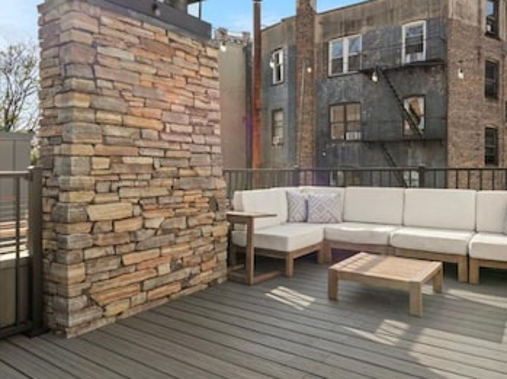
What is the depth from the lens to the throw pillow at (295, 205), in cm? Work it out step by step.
Edges: (296, 188), (297, 222)
Real size across the line of sight: about 41.9 cm
Size in the image = sqrt((297 - 296)^2 + (222 - 188)^2) = 34 px
Focal length: about 410 px
Distance from the camera = focal length * real size / size in the image = 410 * 41.9 / 34 = 505.3 cm
